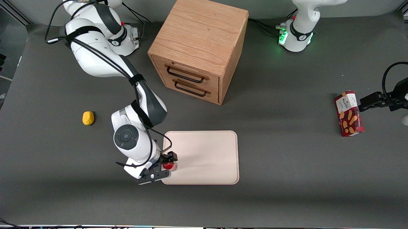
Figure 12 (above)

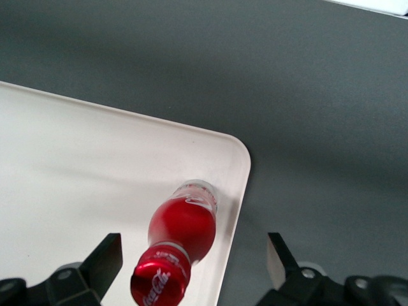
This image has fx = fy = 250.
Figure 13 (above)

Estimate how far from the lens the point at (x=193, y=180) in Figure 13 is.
about 0.296 meters

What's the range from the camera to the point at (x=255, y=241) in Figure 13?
about 0.298 meters

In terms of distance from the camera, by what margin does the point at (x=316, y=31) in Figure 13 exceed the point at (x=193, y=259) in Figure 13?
about 0.126 meters

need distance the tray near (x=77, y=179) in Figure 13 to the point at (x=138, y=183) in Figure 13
about 0.077 meters

